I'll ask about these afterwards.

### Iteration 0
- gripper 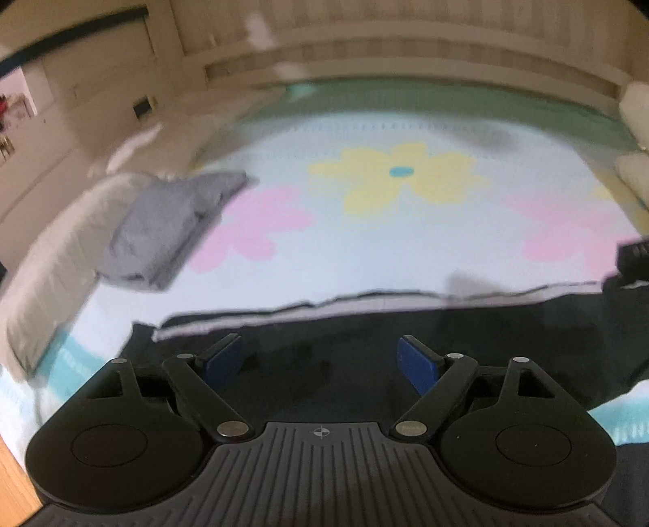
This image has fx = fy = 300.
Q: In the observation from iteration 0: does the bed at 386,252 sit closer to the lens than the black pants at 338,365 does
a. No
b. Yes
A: a
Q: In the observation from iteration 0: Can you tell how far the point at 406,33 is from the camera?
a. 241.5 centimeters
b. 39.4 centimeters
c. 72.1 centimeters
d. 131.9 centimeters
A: c

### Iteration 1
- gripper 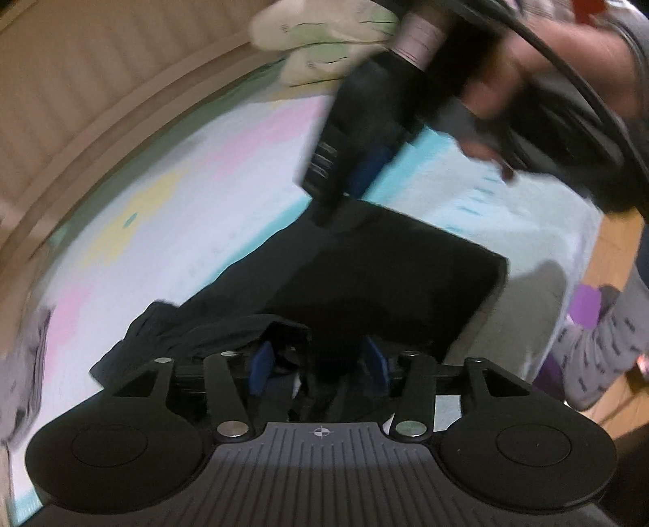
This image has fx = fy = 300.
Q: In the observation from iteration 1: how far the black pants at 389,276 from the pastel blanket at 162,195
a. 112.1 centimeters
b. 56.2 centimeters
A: b
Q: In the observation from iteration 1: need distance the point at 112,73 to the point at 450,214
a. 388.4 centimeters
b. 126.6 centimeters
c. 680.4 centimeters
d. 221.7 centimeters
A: b
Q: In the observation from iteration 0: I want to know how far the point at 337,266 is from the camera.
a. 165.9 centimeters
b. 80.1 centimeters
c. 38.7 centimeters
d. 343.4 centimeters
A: c
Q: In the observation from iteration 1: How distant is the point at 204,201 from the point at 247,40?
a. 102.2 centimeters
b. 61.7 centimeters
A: a
